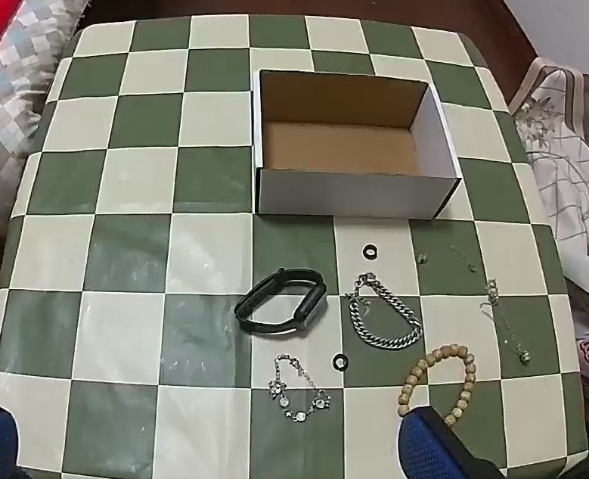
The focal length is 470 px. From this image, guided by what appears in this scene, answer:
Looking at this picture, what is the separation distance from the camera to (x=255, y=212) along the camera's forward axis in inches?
17.02

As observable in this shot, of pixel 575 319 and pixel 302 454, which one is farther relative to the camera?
pixel 575 319

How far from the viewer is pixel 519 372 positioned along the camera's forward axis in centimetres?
39.0

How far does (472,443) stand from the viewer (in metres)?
0.356

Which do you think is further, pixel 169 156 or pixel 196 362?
pixel 169 156

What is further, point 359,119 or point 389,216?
point 359,119

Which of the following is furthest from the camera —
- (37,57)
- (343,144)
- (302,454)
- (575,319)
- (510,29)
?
(510,29)

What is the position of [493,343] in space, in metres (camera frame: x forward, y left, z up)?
(0.400, -0.189, -0.091)

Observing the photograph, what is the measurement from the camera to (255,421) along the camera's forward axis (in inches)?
13.69

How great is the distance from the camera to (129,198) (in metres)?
0.428

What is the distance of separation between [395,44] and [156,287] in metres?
0.442

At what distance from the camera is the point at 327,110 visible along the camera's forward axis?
0.477 metres

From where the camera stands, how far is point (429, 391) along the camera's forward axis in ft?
1.226

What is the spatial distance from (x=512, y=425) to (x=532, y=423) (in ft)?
0.081

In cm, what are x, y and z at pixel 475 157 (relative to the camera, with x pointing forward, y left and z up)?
(50.0, -21.0, 9.4)

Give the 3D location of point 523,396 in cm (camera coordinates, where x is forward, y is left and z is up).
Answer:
(37.9, -22.0, -13.8)

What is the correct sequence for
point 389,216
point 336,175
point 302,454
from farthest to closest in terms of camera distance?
point 389,216 > point 336,175 > point 302,454

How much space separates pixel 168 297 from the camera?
387 millimetres

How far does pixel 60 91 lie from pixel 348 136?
0.341m

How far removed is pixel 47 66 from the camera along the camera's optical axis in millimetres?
543

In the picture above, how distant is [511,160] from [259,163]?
12.58 inches

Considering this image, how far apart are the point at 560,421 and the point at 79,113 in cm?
60.1

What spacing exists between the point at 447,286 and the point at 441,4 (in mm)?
1380
